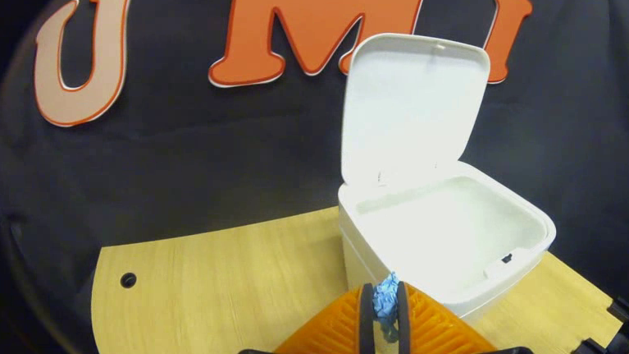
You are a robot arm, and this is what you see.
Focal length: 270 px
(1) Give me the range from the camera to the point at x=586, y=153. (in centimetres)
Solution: 39.5
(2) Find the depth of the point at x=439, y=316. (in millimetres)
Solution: 88
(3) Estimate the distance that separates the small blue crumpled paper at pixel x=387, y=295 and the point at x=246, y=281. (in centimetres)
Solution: 45.2
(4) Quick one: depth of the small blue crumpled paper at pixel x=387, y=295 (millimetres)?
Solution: 116
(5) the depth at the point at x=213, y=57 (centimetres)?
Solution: 34.2
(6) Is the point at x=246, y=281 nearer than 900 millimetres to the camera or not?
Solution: Yes.
